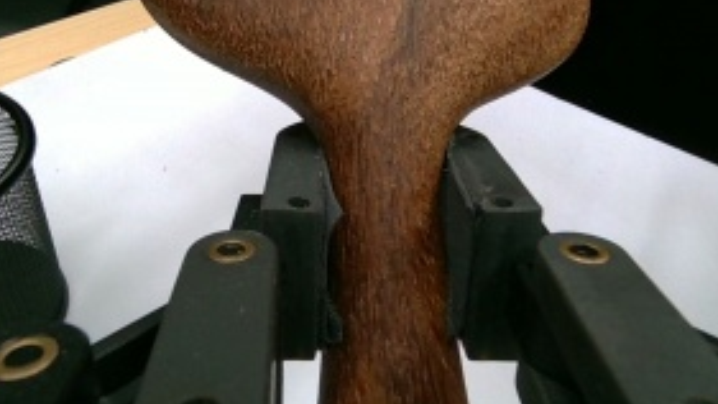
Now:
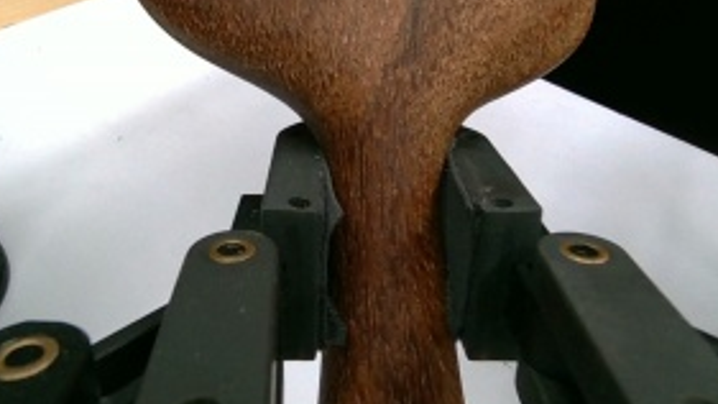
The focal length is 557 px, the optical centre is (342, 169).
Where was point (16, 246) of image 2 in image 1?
[74, 271]
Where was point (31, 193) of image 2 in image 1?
[86, 221]
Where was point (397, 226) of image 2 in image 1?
moved
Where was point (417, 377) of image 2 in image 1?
moved
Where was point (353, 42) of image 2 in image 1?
moved
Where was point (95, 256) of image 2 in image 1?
[145, 281]
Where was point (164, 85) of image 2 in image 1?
[205, 116]
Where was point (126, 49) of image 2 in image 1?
[168, 82]
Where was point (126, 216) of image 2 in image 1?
[172, 242]
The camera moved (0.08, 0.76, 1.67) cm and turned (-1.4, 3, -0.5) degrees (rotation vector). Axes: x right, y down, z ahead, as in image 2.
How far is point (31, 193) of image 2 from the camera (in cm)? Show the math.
Match in image 1: (86, 221)
Lens distortion: small
Without the rotation = (86, 221) rotated by (1.4, -3, 0.5) degrees = (50, 206)
Parallax in x = 50 - 31 = 19 px
Pixels from centre = 50 - 342 = -292 px
Depth = (focal length × move right - pixels from centre × move ahead) / parallax = (557 × 0.08 - (-292) × 1.67) / 19 = (44.56 - (-487.64)) / 19 = 532.2 / 19 = 28.0 cm
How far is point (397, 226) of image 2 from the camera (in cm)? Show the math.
Match in image 1: it moved, so can't triangulate
Depth ≈ 8.0 cm
